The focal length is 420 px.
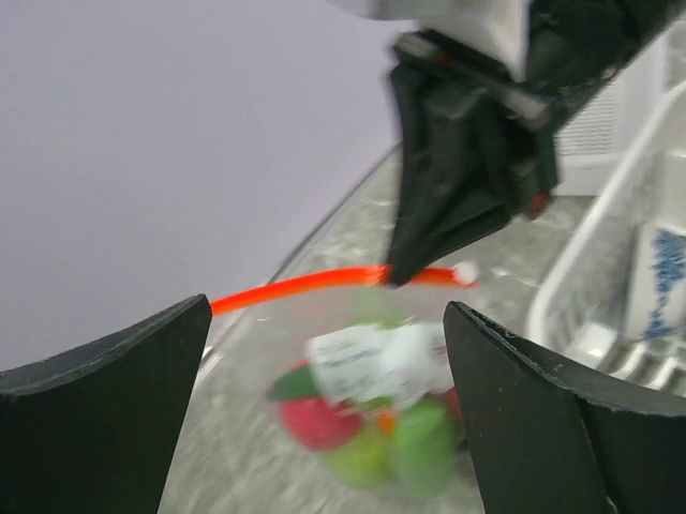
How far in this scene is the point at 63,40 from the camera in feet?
1.369

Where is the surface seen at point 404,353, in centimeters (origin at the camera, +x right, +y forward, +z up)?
(3.7, 24.7, -5.6)

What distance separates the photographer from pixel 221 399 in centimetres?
61.6

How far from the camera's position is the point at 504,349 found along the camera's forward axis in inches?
3.89

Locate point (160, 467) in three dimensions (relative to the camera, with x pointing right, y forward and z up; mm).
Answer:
(-49, 113, -57)

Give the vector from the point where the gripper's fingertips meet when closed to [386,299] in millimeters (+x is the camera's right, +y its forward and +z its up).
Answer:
(35, 126, -8)

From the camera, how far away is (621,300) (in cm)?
41.5

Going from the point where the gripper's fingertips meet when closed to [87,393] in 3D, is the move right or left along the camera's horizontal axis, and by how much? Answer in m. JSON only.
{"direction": "left", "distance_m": 0.044}

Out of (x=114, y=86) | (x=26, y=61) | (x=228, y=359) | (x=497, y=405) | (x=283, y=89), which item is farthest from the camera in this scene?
(x=228, y=359)

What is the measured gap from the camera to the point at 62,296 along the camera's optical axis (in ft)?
1.648

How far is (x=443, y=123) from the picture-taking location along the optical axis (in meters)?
0.170

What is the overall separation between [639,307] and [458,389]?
0.315 m

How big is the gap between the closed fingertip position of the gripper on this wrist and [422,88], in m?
0.103

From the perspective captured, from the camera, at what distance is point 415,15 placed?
0.137 meters

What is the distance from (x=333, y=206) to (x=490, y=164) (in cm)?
59.2

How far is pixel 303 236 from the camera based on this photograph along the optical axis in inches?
29.80

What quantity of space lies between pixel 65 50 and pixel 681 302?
2.045 ft

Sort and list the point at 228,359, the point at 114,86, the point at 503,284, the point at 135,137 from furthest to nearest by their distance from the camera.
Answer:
the point at 228,359 > the point at 503,284 > the point at 135,137 > the point at 114,86

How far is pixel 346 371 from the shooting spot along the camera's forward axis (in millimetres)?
251

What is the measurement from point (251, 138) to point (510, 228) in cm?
38.9

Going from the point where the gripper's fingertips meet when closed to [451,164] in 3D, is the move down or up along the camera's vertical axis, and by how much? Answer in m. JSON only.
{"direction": "up", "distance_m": 0.059}

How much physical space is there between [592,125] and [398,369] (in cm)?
56.2

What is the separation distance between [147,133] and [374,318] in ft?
1.297

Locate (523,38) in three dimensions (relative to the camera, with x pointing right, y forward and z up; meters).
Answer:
(0.066, 0.151, 0.081)

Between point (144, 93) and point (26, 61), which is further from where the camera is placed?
point (144, 93)

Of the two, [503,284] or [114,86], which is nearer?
[114,86]

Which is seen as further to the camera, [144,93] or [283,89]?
[283,89]
